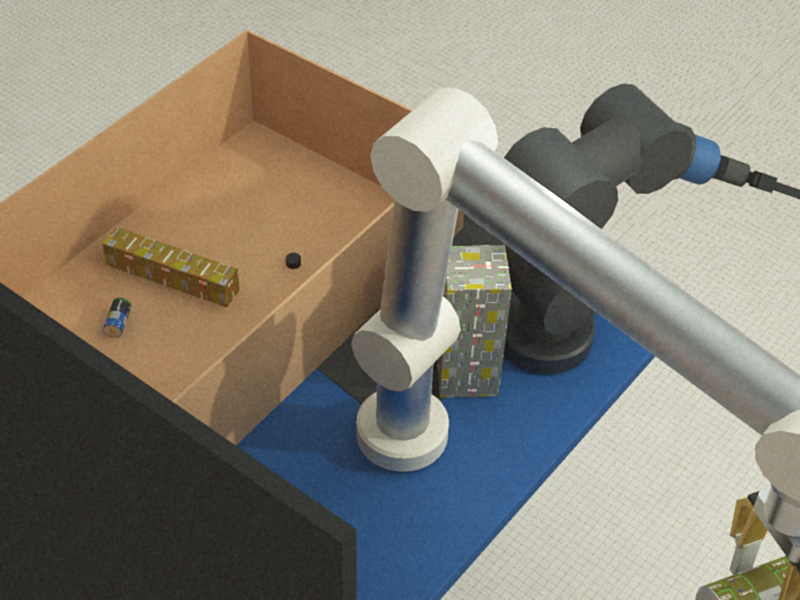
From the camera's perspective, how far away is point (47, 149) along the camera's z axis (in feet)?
10.590

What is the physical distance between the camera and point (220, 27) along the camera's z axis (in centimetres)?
358.0

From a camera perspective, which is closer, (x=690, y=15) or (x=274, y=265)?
(x=274, y=265)

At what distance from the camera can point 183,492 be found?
4.558ft

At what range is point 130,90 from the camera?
3389 millimetres

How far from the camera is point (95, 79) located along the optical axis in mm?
3416

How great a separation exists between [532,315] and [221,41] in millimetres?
2022

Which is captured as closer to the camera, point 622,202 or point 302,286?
point 302,286

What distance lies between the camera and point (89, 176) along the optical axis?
72.90 inches

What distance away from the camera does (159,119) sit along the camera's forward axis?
75.68 inches

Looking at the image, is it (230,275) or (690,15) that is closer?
(230,275)

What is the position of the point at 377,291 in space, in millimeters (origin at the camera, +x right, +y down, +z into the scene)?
(-30, -11, 1828)

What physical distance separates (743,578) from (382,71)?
2.253 metres

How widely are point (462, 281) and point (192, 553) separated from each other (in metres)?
0.445

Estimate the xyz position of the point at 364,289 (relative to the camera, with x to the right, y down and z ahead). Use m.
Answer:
(-0.047, -0.014, 1.792)

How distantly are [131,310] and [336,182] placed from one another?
379mm

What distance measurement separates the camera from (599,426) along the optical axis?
106.13 inches
